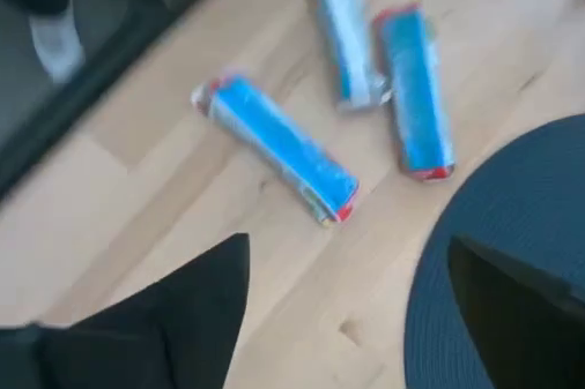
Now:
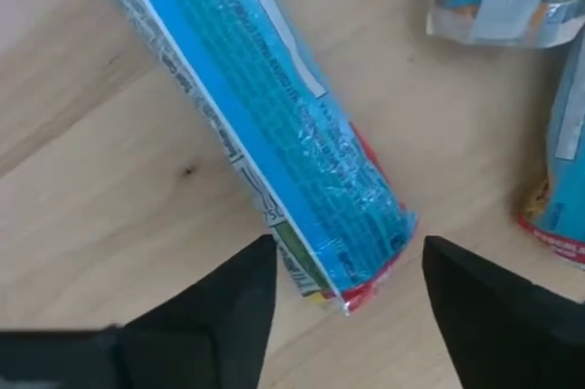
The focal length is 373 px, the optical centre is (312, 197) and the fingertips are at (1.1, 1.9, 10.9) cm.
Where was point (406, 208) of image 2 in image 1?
[352, 175]
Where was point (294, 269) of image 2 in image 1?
[314, 209]
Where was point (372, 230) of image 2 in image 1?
[341, 184]
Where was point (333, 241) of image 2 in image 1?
[327, 191]
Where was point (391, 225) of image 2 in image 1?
[347, 182]
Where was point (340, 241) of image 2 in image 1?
[330, 190]
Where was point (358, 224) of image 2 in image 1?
[335, 183]
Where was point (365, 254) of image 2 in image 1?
[341, 194]
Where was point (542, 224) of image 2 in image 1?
[409, 166]
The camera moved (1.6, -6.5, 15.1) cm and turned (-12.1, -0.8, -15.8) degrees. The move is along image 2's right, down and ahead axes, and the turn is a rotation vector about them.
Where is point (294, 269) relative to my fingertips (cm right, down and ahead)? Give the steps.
In image 1: (314, 209)
Lens distortion: small
With the camera's turn undone = (314, 209) rotated by (12.1, 0.8, 15.8) degrees = (327, 131)
Disparity in y = 131 − 269 = -138 px
Pixels from centre = 131 − 197 = -66 px
Depth = (focal length × move down − pixels from centre × move ahead) ÷ disparity = (373 × (-6.5) − (-66) × 15.1) ÷ (-138) = (-2424.5 − (-996.6)) ÷ (-138) = -1427.9 ÷ (-138) = 10.3 cm
Right of the camera = (x − centre x) × depth ÷ focal length = (294 − 312) × 10.3 ÷ 373 = -0.5 cm
Down from the camera = (y − centre y) × depth ÷ focal length = (269 − 197) × 10.3 ÷ 373 = 2.0 cm
Offset = (right, down, depth) − fingertips = (-0.5, 2.0, 10.3) − (1.1, 1.9, 10.9) = (-1.6, 0.1, -0.6) cm
Between the fingers? yes
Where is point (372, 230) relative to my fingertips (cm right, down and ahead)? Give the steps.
In image 1: (341, 184)
Lens distortion: small
With the camera's turn undone = (341, 184) rotated by (12.1, 0.8, 15.8) degrees = (361, 114)
Disparity in y = 114 − 230 = -116 px
Pixels from centre = 114 − 197 = -83 px
Depth = (focal length × move down − pixels from centre × move ahead) ÷ disparity = (373 × (-6.5) − (-83) × 15.1) ÷ (-116) = (-2424.5 − (-1253.3)) ÷ (-116) = -1171.2 ÷ (-116) = 10.1 cm
Right of the camera = (x − centre x) × depth ÷ focal length = (372 − 312) × 10.1 ÷ 373 = 1.6 cm
Down from the camera = (y − centre y) × depth ÷ focal length = (230 − 197) × 10.1 ÷ 373 = 0.9 cm
Offset = (right, down, depth) − fingertips = (1.6, 0.9, 10.1) − (1.1, 1.9, 10.9) = (0.5, -1.0, -0.8) cm
Between the fingers? maybe
